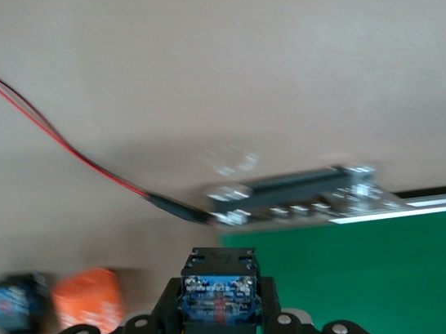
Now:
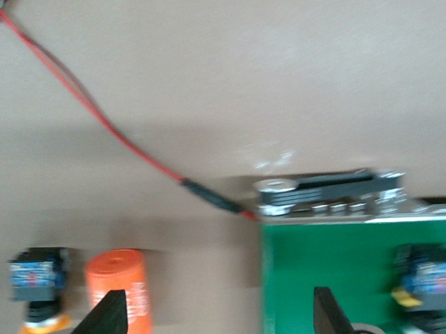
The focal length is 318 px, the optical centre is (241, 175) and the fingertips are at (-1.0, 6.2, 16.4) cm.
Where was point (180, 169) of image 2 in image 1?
[142, 182]
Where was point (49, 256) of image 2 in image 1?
[20, 283]
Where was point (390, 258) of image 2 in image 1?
[355, 261]
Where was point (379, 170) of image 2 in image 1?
[350, 165]
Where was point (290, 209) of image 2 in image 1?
[247, 215]
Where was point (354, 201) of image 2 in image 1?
[319, 201]
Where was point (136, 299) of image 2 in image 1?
[107, 320]
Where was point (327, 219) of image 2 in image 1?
[286, 223]
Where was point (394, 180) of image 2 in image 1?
[363, 175]
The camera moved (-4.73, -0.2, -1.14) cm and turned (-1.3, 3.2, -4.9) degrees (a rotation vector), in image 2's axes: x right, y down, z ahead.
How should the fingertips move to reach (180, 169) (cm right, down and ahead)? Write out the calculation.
Match in image 1: (142, 182)
Lens distortion: small
With the camera's turn undone = (142, 182) rotated by (1.3, -3.2, 4.9) degrees = (122, 165)
Parallax in x = 122 − 180 = -58 px
Pixels from centre = 122 − 241 = -119 px
Depth = (focal length × move right − pixels from centre × move ahead) / parallax = (318 × (-4.73) − (-119) × (-1.14)) / (-58) = (-1504.14 − 135.66) / (-58) = -1639.8 / (-58) = 28.3 cm
Right of the camera = (x − centre x) × depth / focal length = (180 − 241) × 28.3 / 318 = -5.4 cm
Down from the camera = (y − centre y) × depth / focal length = (169 − 175) × 28.3 / 318 = -0.5 cm
From the fingertips = (right, down, depth) − fingertips = (-5.4, -0.5, 28.3) − (-1.0, 6.2, 16.4) = (-4.4, -6.7, 11.9) cm
Between the fingers? no
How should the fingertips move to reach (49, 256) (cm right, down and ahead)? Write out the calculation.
Match in image 1: (20, 283)
Lens distortion: small
With the camera's turn undone = (20, 283) rotated by (1.3, -3.2, 4.9) degrees = (-14, 259)
Parallax in x = -14 − 49 = -63 px
Pixels from centre = -14 − 241 = -255 px
Depth = (focal length × move right − pixels from centre × move ahead) / parallax = (318 × (-4.73) − (-255) × (-1.14)) / (-63) = (-1504.14 − 290.7) / (-63) = -1794.84 / (-63) = 28.5 cm
Right of the camera ≈ -17.5 cm
Down from the camera ≈ 7.3 cm
From the fingertips = (right, down, depth) − fingertips = (-17.5, 7.3, 28.5) − (-1.0, 6.2, 16.4) = (-16.5, 1.1, 12.1) cm
Between the fingers? no
